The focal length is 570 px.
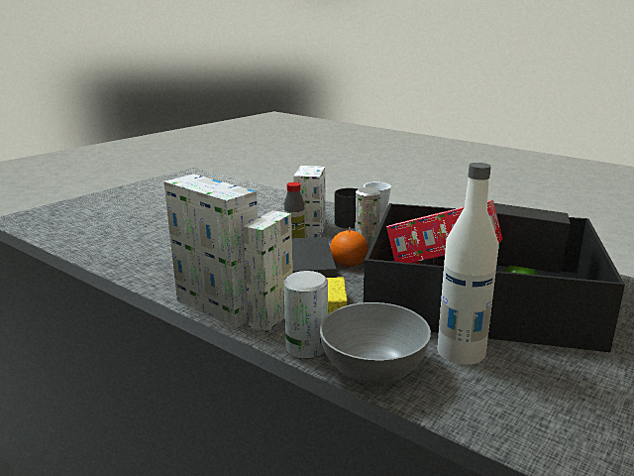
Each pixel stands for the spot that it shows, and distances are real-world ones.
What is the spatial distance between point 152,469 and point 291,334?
0.850 feet

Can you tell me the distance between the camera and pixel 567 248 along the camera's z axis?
3.710ft

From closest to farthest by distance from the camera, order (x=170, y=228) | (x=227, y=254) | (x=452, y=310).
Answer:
(x=452, y=310) < (x=227, y=254) < (x=170, y=228)

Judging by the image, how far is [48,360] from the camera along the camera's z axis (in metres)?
0.895

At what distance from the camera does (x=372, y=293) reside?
0.947 meters

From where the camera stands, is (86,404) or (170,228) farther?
(170,228)

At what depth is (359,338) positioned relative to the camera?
89.5 cm

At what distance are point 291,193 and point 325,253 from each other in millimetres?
169

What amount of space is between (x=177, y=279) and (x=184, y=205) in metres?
0.153

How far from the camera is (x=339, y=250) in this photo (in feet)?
3.792

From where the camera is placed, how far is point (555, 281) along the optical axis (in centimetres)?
86.0

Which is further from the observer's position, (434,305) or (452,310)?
(434,305)

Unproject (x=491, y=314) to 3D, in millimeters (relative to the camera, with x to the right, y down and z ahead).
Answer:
(282, 124, 907)

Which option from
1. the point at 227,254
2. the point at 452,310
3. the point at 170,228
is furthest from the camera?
the point at 170,228

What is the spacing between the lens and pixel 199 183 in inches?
38.02

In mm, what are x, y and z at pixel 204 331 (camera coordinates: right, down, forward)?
(-120, 100, 624)

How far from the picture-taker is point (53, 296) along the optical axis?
81.1cm

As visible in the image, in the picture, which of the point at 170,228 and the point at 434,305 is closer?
the point at 434,305

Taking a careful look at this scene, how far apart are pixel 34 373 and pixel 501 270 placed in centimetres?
87.0

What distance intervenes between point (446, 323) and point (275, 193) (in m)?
0.902

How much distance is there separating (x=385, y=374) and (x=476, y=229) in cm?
23.6

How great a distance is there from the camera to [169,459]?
740 millimetres

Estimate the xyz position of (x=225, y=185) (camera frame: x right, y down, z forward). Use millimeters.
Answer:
(-150, -85, 955)
